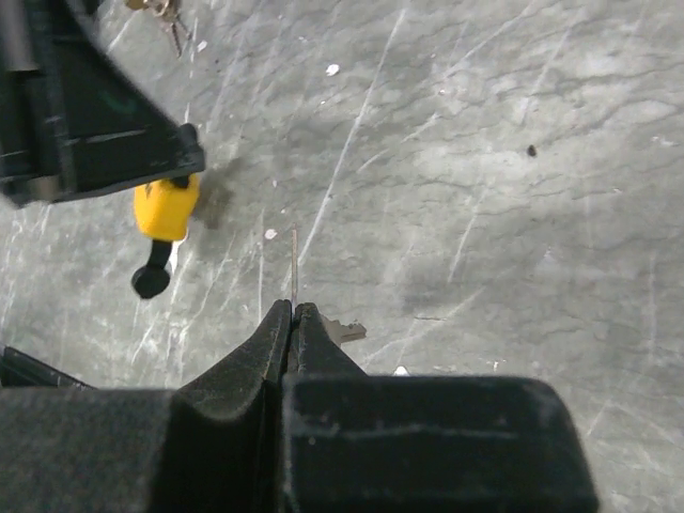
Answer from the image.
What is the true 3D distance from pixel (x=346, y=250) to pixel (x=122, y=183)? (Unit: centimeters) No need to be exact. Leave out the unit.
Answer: 11
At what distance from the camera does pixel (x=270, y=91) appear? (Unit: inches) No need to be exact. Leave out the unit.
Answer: 10
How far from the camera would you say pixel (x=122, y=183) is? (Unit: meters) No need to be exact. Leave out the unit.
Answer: 0.21
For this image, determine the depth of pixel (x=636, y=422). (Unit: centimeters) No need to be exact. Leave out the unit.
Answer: 17
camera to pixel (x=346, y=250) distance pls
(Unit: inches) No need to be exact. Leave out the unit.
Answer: 9
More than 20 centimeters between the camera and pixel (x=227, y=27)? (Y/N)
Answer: Y.
